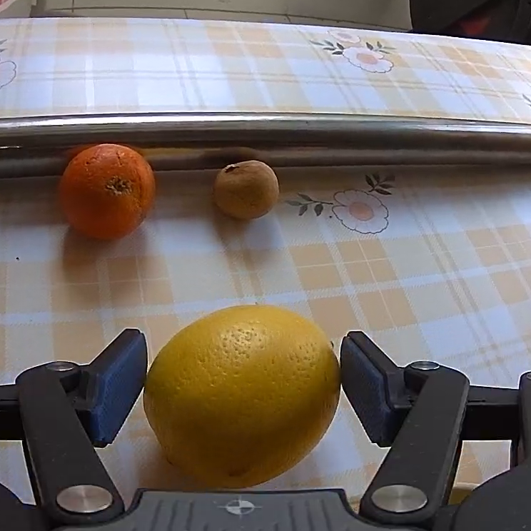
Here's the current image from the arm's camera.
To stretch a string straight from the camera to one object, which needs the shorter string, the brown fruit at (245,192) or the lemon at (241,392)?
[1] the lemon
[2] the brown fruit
[1] the lemon
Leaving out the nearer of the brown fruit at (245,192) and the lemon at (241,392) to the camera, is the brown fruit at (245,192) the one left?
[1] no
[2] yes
[2] yes
